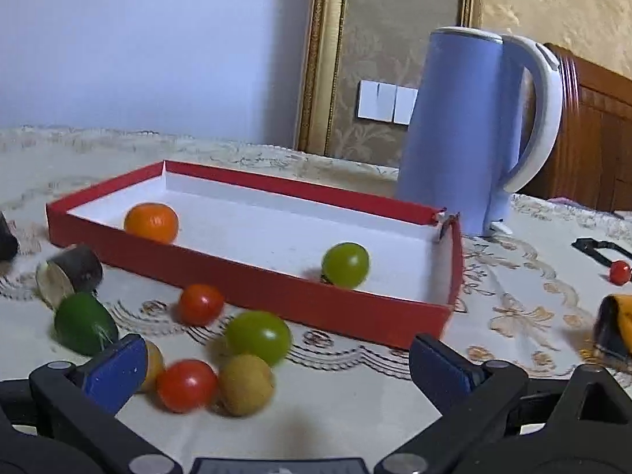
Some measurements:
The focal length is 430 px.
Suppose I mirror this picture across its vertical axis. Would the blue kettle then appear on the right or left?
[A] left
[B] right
A
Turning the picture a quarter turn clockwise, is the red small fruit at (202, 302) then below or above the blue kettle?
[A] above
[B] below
A
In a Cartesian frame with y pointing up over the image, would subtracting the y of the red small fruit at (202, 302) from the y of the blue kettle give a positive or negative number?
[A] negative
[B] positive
B
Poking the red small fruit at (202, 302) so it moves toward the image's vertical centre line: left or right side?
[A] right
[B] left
B
